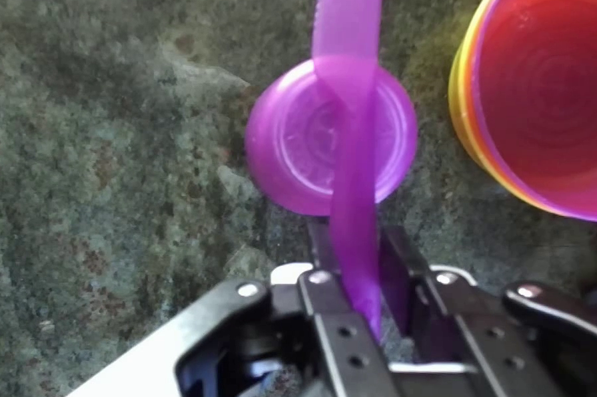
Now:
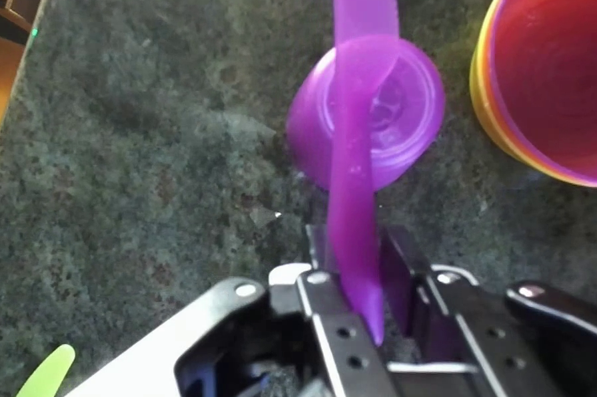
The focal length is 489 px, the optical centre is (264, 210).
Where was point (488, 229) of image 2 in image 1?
[450, 243]
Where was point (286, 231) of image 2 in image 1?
[235, 227]
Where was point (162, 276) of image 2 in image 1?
[94, 265]
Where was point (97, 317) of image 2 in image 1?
[19, 303]
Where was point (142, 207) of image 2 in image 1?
[76, 186]
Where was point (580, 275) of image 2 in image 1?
hidden
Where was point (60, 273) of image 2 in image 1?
out of view
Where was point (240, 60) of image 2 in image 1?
[199, 30]
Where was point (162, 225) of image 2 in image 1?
[97, 208]
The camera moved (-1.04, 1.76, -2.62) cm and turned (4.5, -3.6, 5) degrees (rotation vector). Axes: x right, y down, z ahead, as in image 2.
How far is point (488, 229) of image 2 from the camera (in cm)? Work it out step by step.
In image 1: (450, 243)
Lens distortion: small
Without the rotation = (450, 243) rotated by (-4.5, 3.6, -5) degrees = (492, 265)
Disparity in y = 265 - 229 = 36 px
Pixels from centre = 265 - 210 = 55 px
Depth = (focal length · move down - pixels from centre · move ahead) / disparity = (489 · 1.76 - 55 · (-2.62)) / 36 = (860.64 - (-144.1)) / 36 = 1004.74 / 36 = 27.9 cm
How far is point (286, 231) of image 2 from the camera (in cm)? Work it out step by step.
In image 1: (235, 227)
Lens distortion: small
Without the rotation = (235, 227) rotated by (-4.5, 3.6, -5) degrees = (269, 267)
Disparity in y = 267 - 231 = 36 px
Pixels from centre = 267 - 210 = 57 px
Depth = (focal length · move down - pixels from centre · move ahead) / disparity = (489 · 1.76 - 57 · (-2.62)) / 36 = (860.64 - (-149.34)) / 36 = 1009.98 / 36 = 28.1 cm
